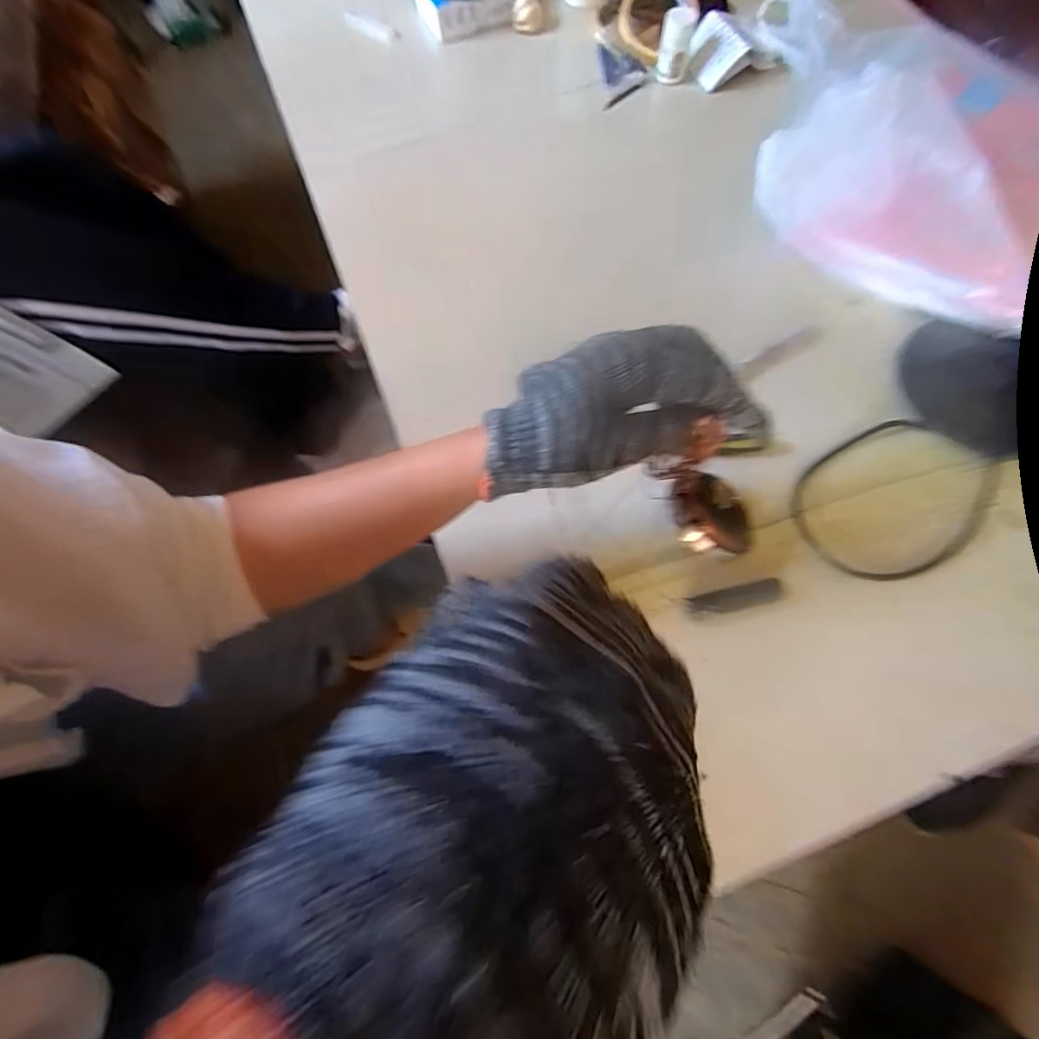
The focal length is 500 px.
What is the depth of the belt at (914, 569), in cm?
42.2
